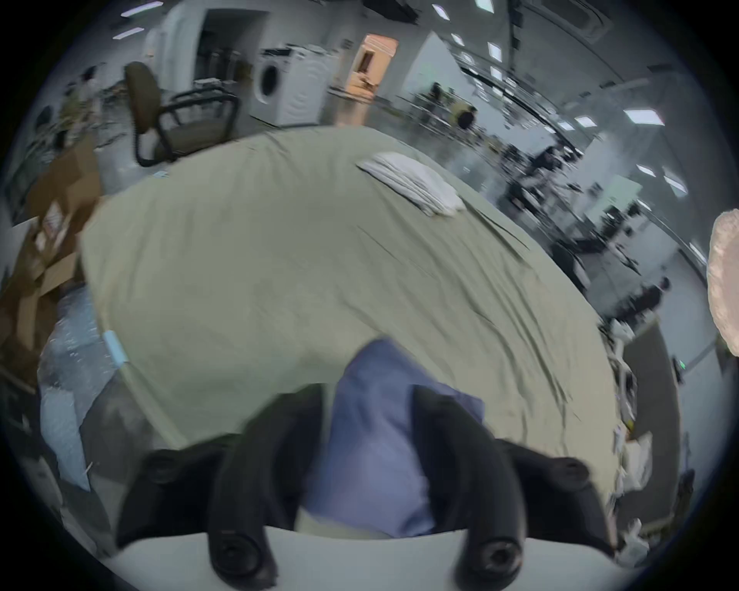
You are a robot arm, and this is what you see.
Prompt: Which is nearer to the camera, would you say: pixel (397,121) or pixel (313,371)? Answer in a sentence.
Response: Between pixel (397,121) and pixel (313,371), the one that comes first in depth is pixel (313,371).

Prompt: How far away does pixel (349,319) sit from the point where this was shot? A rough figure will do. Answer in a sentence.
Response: The image puts pixel (349,319) at a depth of 25cm.

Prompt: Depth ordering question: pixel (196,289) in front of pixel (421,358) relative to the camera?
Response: Yes

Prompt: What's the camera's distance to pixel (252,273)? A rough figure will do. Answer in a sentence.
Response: The range from the camera to pixel (252,273) is 24cm.

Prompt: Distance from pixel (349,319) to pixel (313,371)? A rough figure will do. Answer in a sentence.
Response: Taking depth into account, pixel (313,371) and pixel (349,319) are 8cm apart.

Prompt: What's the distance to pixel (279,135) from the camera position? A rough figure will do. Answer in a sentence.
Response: Pixel (279,135) has a depth from the camera of 49cm.

